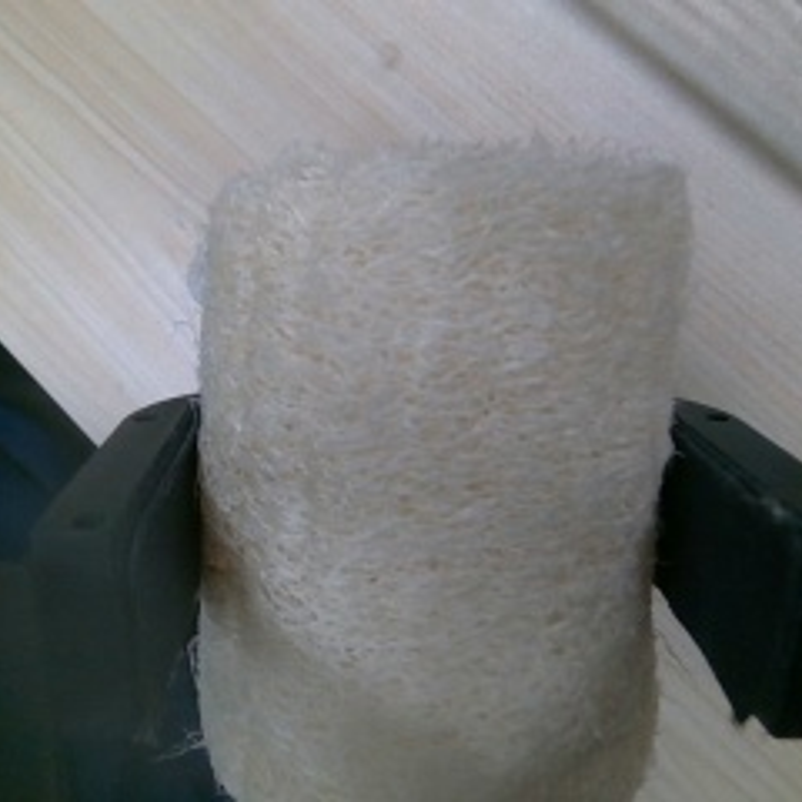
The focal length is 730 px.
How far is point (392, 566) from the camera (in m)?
0.075
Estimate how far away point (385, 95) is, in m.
0.179
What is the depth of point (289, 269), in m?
0.072
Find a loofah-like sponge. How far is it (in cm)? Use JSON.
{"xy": [442, 292], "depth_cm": 6.9}
